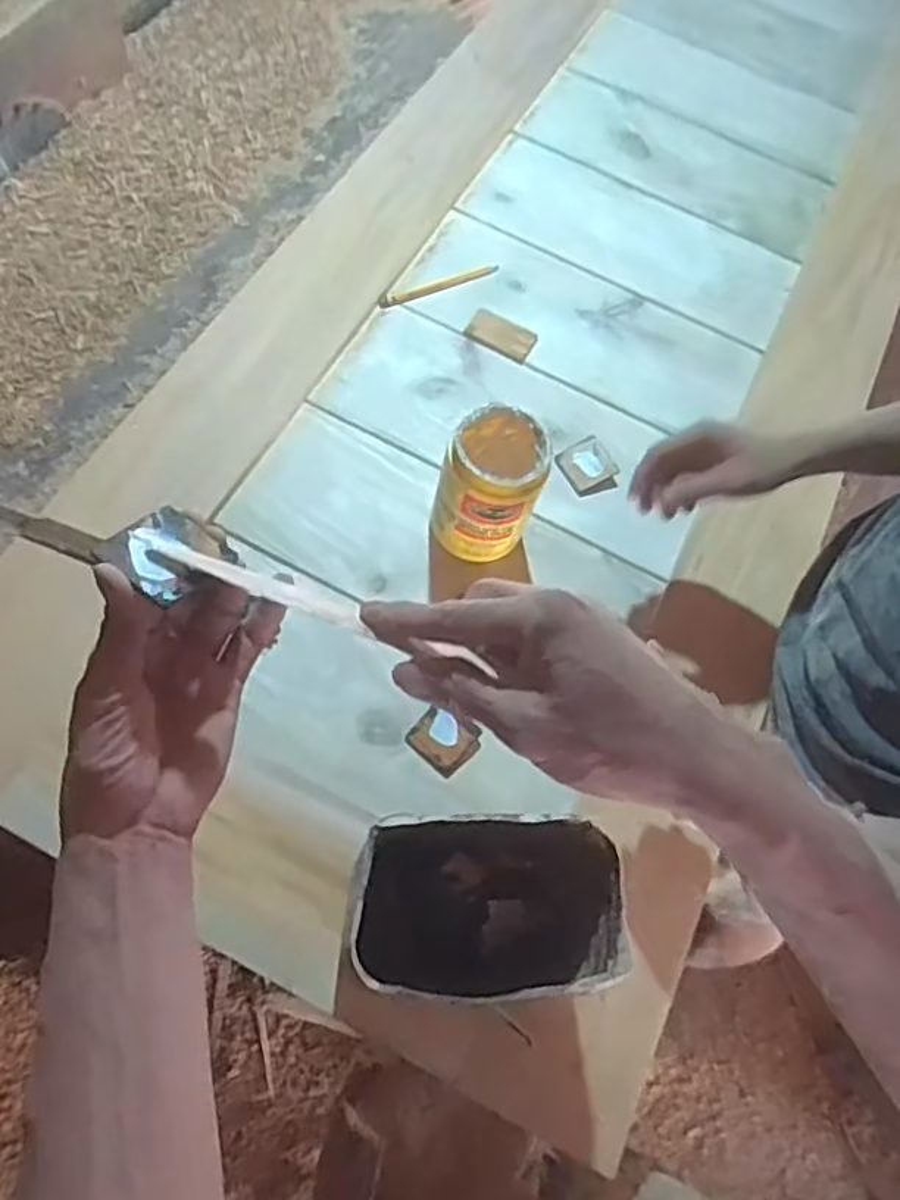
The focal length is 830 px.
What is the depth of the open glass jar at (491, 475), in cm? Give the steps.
Opposite edges: (520, 409), (459, 560)
Real size across the line of sight ≈ 15.5 cm
Size in pixels = √((520 - 459)² + (560 - 409)²) = 163 px
Depth = focal length · real size / size in pixels = 830 · 15.5 / 163 = 78.9 cm
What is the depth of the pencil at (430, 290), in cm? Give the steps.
Opposite edges: (378, 304), (498, 270)
Real size across the line of sight ≈ 14.9 cm
Size in pixels = √((498 - 378)² + (304 - 270)²) = 125 px
Depth = focal length · real size / size in pixels = 830 · 14.9 / 125 = 98.9 cm
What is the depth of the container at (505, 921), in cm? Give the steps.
Opposite edges: (351, 912), (624, 912)
Real size across the line of sight ≈ 21.5 cm
Size in pixels = 624 - 351 = 273 px
Depth = focal length · real size / size in pixels = 830 · 21.5 / 273 = 65.4 cm
